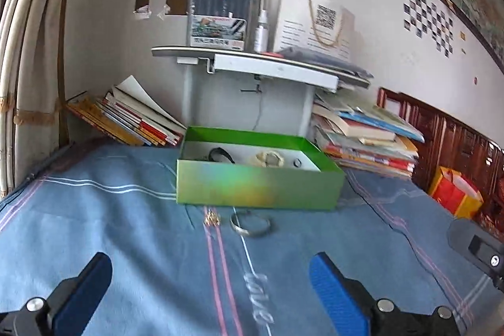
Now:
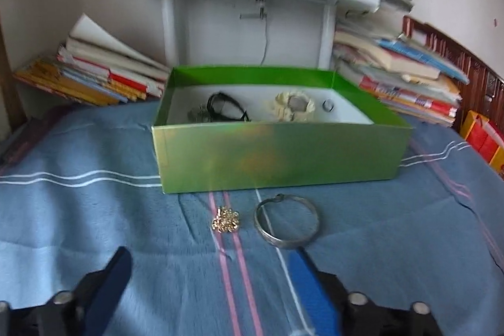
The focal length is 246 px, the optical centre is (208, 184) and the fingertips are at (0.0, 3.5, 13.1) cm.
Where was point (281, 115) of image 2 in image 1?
[259, 166]
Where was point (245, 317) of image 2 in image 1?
[219, 266]
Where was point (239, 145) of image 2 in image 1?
[229, 178]
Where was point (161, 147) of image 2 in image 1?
[181, 172]
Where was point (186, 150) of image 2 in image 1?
[195, 177]
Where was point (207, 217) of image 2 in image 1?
[201, 218]
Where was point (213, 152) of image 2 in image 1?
[211, 179]
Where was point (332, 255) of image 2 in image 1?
[276, 244]
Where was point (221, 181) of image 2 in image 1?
[214, 199]
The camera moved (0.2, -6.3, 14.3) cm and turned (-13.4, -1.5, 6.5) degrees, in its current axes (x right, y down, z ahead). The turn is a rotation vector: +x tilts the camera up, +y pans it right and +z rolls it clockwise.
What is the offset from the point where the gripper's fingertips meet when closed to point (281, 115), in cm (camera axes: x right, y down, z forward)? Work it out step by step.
Match in image 1: (259, 166)
Lens distortion: too large to triangulate
Depth ~ 33.6 cm
Right of the camera ~ 10.6 cm
Down from the camera ~ -10.0 cm
Offset = (right, down, depth) - fingertips = (10.6, -10.0, 33.6) - (0.0, 3.5, 13.1) = (10.6, -13.5, 20.5) cm
Between the fingers? no
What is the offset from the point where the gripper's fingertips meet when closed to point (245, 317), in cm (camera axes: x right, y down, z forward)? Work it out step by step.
Match in image 1: (219, 266)
Lens distortion: too large to triangulate
Depth ~ 14.7 cm
Right of the camera ~ 2.5 cm
Down from the camera ~ 9.0 cm
Offset = (right, down, depth) - fingertips = (2.5, 9.0, 14.7) - (0.0, 3.5, 13.1) = (2.5, 5.5, 1.6) cm
Between the fingers? no
